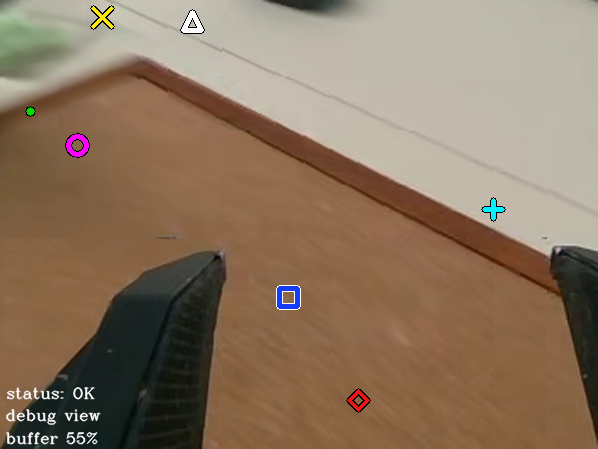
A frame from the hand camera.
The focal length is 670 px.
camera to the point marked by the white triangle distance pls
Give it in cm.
about 53.5 cm

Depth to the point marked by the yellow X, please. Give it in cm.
about 53.8 cm

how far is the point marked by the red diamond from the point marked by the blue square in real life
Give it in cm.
about 5.7 cm

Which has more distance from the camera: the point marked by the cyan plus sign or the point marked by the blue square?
the point marked by the cyan plus sign

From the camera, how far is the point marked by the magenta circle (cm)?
about 37.0 cm

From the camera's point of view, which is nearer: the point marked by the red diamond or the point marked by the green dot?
the point marked by the red diamond

